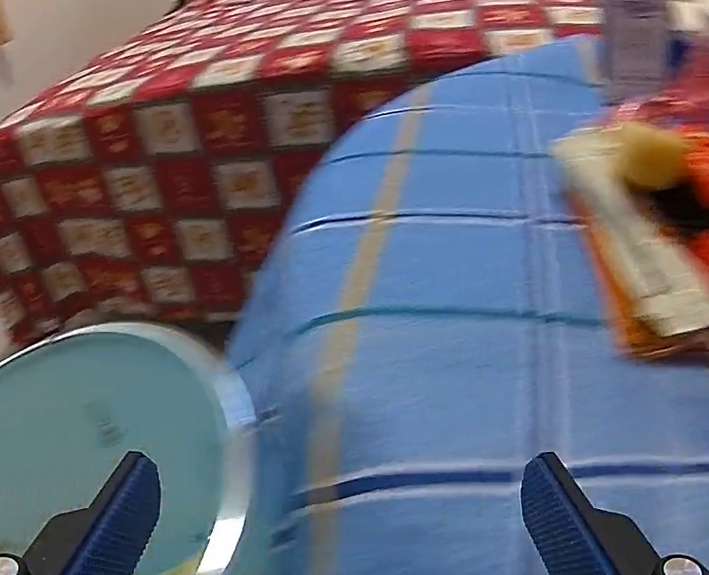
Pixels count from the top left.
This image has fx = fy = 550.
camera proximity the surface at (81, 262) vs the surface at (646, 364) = The surface at (646, 364).
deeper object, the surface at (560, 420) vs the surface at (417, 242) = The surface at (417, 242).
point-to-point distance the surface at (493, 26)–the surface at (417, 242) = 20.7in.
